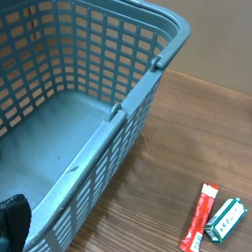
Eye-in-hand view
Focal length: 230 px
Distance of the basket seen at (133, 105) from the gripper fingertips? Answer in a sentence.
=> From the fingertips, the distance to the basket seen at (133, 105) comes to 5.3 in.
